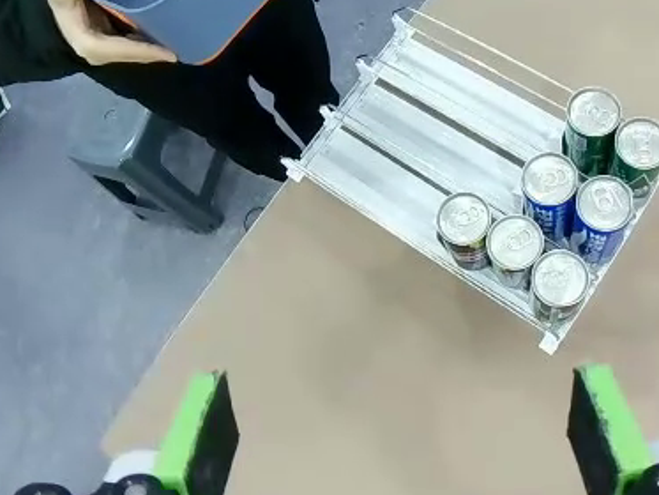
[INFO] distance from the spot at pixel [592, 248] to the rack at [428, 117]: 0.3 m
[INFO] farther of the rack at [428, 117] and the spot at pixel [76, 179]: The spot at pixel [76, 179]
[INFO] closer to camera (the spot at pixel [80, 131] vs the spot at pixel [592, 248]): The spot at pixel [592, 248]
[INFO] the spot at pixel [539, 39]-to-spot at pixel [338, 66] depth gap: 1.1 m
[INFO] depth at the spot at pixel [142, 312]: 1.8 m
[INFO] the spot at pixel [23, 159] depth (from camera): 2.2 m
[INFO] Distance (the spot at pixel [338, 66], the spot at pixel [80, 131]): 0.8 m
